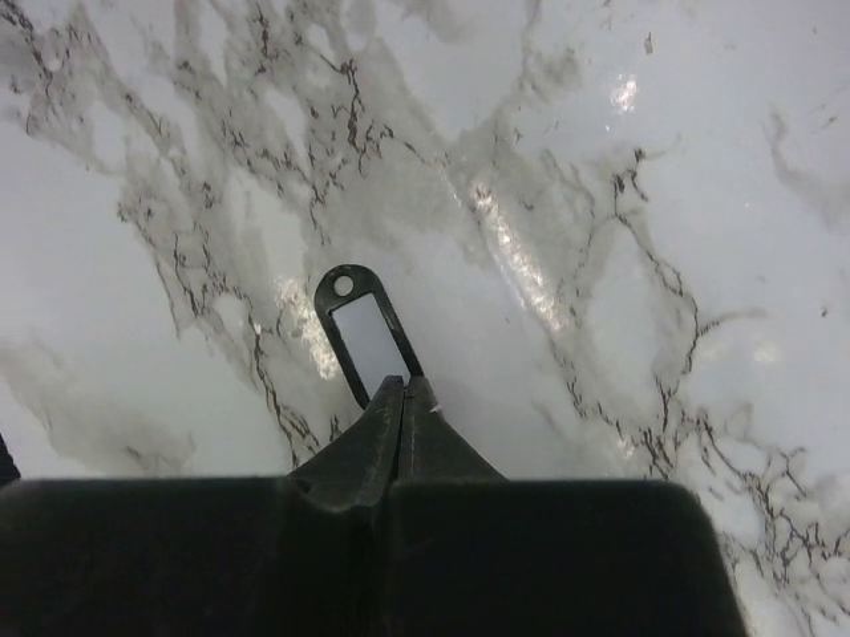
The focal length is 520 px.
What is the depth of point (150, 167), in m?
0.167
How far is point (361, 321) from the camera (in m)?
0.157
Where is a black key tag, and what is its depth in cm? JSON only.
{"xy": [367, 337], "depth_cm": 15.6}
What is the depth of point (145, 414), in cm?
16.4
